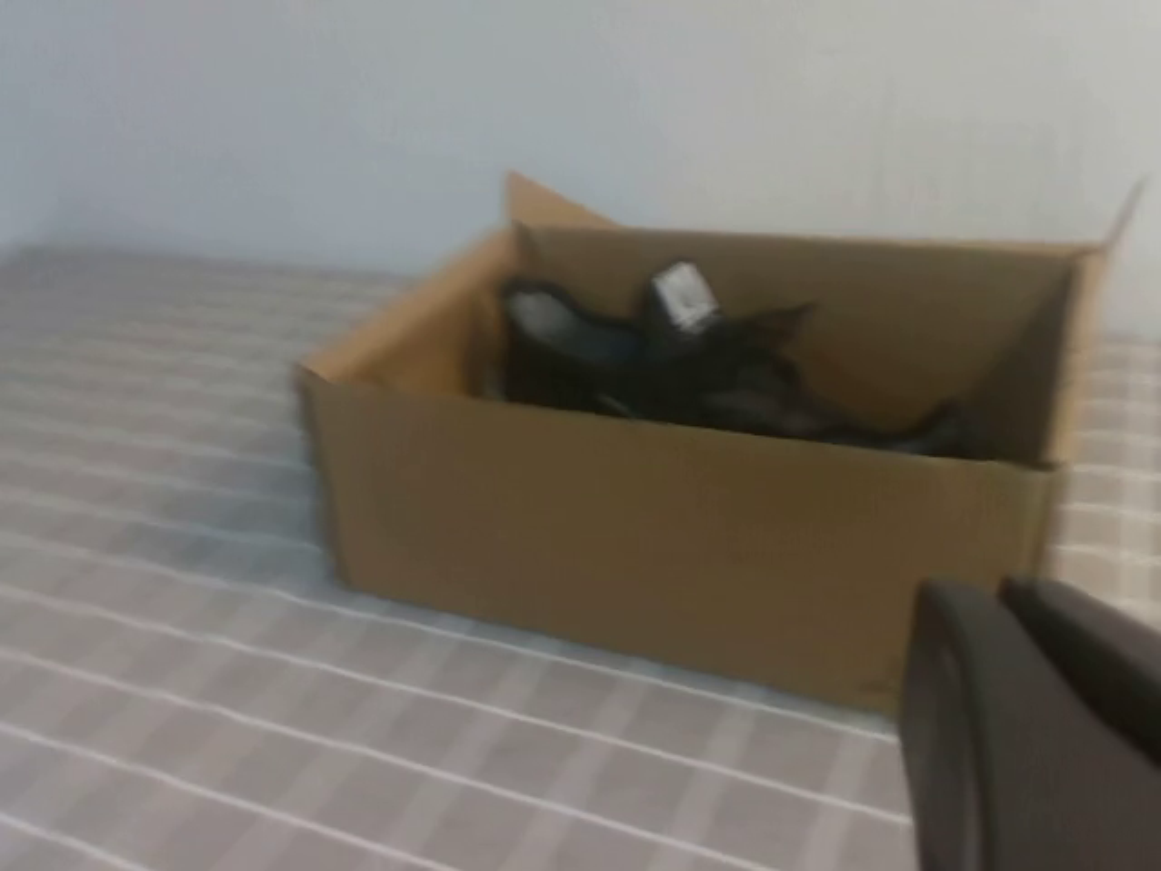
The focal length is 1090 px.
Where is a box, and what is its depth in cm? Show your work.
Pixel: (751, 557)
Opposite edges: (302, 398), (1056, 484)
Apparent size = √((1056 − 302)² + (484 − 398)²) = 759 px
Physical size ≈ 31.2 cm
Distance = focal length × physical size / apparent size = 1090 × 31.2 / 759 = 44.8 cm
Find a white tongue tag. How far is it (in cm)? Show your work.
Pixel: (682, 289)
Opposite edges: (672, 267), (703, 329)
Apparent size = √((703 − 672)² + (329 − 267)²) = 69 px
Physical size ≈ 3.7 cm
Distance = focal length × physical size / apparent size = 1090 × 3.7 / 69 = 58.4 cm
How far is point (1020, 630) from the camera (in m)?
0.099
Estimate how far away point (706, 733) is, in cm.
44.3
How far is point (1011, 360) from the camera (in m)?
0.563
